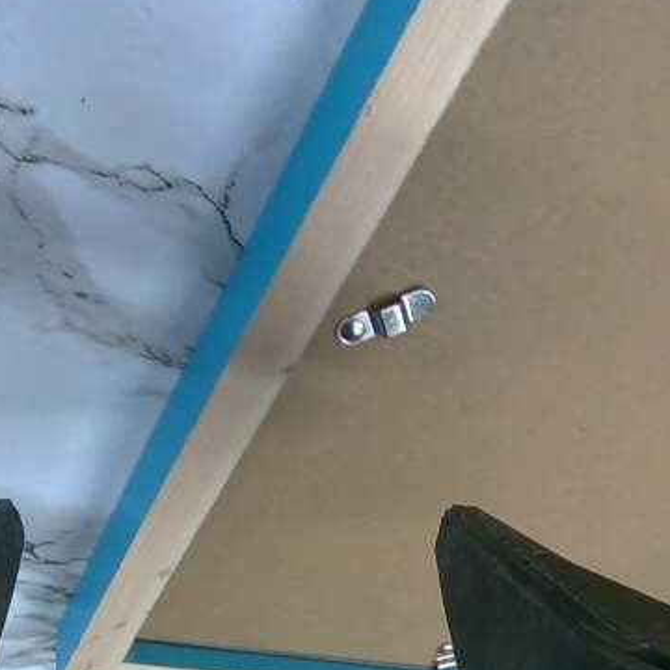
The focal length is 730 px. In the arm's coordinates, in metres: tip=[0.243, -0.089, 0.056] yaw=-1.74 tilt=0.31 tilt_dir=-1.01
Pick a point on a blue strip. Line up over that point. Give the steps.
Blue strip: at (190, 397)
Where the gripper would land: (211, 451)
Gap right in the image ≈ -0.003 m
Gap up in the image ≈ 0.009 m
Image right, in the arm's axes = (cos(yaw), sin(yaw)) = (cos(-1.74), sin(-1.74)) = (-0.168, -0.986)
Image up, in the arm's axes = (-sin(yaw), cos(yaw)) = (0.986, -0.168)
Move = gap right × image right + gap up × image up = -0.003 × (-0.168, -0.986) + 0.009 × (0.986, -0.168) = (0.009, 0.001) m
New position = tip + move = (0.243, -0.089) + (0.009, 0.001) = (0.252, -0.088) m
Distance to move = √(0.009² + 0.001²) = 0.009 m
Lined up already (within 0.02 m)? 0.009 < 0.02, so yes
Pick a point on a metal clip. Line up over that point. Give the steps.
Metal clip: at (384, 321)
Where the gripper would land: (211, 451)
Gap right in the image ≈ 0.043 m
Gap up in the image ≈ 0.023 m
Image right, in the arm's axes = (cos(yaw), sin(yaw)) = (cos(-1.74), sin(-1.74)) = (-0.168, -0.986)
Image up, in the arm's axes = (-sin(yaw), cos(yaw)) = (0.986, -0.168)
Move = gap right × image right + gap up × image up = 0.043 × (-0.168, -0.986) + 0.023 × (0.986, -0.168) = (0.015, -0.046) m
New position = tip + move = (0.243, -0.089) + (0.015, -0.046) = (0.258, -0.135) m
Distance to move = √(0.015² + (-0.046)²) = 0.048 m
Lined up already (within 0.02 m)? 0.048 ≥ 0.02, so no
